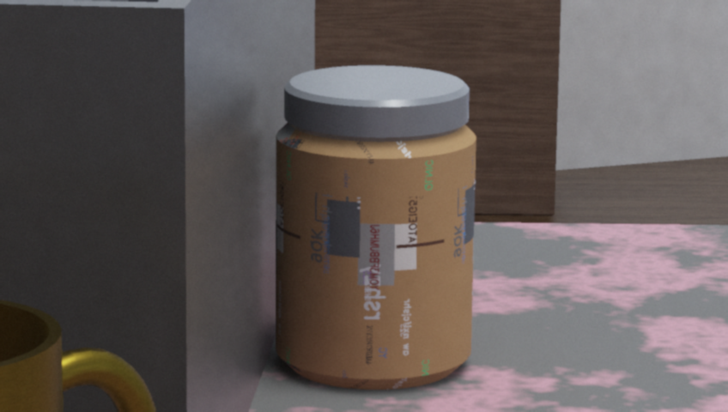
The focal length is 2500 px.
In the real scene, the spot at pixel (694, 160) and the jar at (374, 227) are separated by 3.43 meters, point to point.
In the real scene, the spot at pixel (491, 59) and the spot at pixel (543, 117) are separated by 0.12 meters, point to point.
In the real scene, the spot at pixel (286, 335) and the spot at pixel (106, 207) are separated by 0.22 meters, point to point.
